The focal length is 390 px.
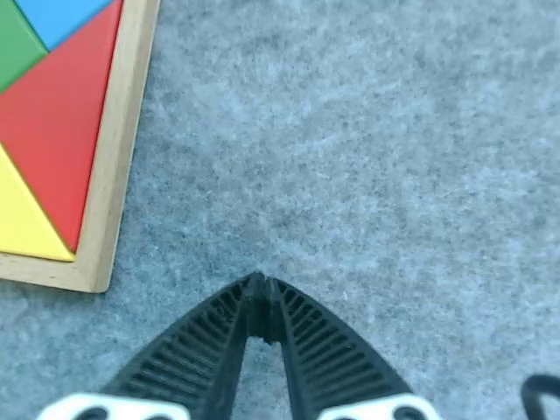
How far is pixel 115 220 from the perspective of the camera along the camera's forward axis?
14.4 cm

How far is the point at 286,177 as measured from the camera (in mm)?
140

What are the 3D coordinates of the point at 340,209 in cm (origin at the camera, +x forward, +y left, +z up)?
(13.7, -1.8, 0.0)

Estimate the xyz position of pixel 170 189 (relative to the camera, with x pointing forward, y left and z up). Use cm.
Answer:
(14.6, 4.4, 0.8)

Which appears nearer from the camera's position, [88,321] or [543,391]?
[543,391]

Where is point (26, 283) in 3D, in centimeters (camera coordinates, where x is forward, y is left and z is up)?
(14.8, 9.9, -2.7)

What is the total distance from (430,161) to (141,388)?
4.34 inches

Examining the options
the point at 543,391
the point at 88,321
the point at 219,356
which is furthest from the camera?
the point at 88,321

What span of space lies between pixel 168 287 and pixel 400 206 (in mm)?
87

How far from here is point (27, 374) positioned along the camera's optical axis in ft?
0.47

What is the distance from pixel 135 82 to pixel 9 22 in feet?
0.20

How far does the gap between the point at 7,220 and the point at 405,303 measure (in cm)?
14.2

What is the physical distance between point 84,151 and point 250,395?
0.10m

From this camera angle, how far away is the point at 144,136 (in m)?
0.15

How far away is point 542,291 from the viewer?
128 mm

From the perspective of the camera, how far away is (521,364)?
125mm

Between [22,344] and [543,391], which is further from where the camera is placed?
[22,344]

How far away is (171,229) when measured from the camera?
0.14 meters

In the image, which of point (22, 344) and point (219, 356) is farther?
point (22, 344)

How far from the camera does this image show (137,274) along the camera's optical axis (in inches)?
5.66

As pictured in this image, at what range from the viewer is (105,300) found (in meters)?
0.14

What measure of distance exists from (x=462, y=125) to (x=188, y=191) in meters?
0.10

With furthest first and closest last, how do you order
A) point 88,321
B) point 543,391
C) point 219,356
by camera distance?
1. point 88,321
2. point 543,391
3. point 219,356
